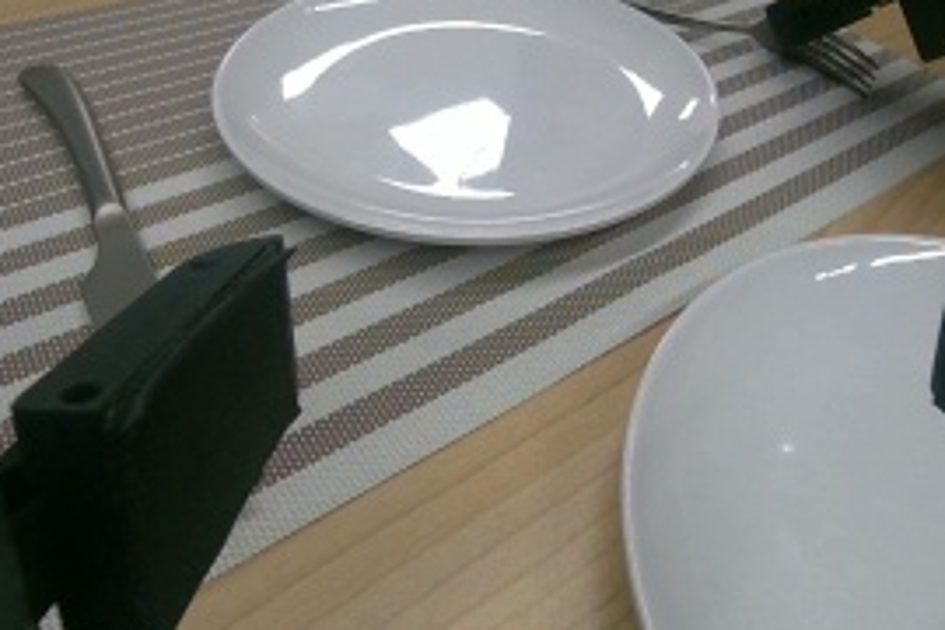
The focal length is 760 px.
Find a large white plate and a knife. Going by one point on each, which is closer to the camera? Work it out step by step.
Large white plate: pixel (463, 106), depth ≈ 31.9 cm
Knife: pixel (120, 274), depth ≈ 23.3 cm
Compare the depths: 23.3 < 31.9
Closer to the camera: knife
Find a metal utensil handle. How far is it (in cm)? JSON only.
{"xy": [43, 78], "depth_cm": 30.4}
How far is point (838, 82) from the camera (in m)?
0.365
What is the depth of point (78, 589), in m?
0.065
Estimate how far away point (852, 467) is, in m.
0.206
